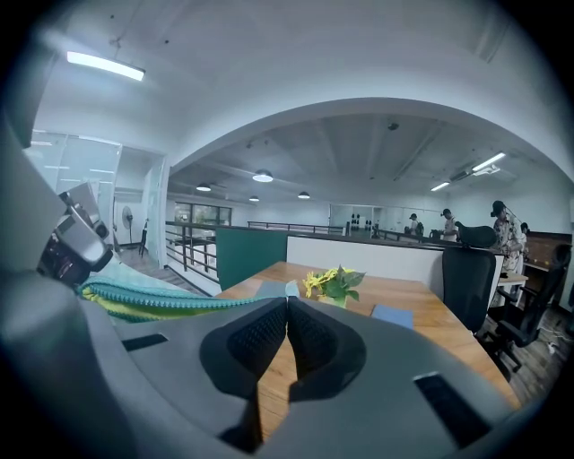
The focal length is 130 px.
Pixel (294, 138) lies at roughly 2.93 metres from the camera.
Of pixel (309, 255) and pixel (235, 198), the one in front from the camera's view is pixel (309, 255).
The depth of pixel (276, 207) is 5.22 metres.
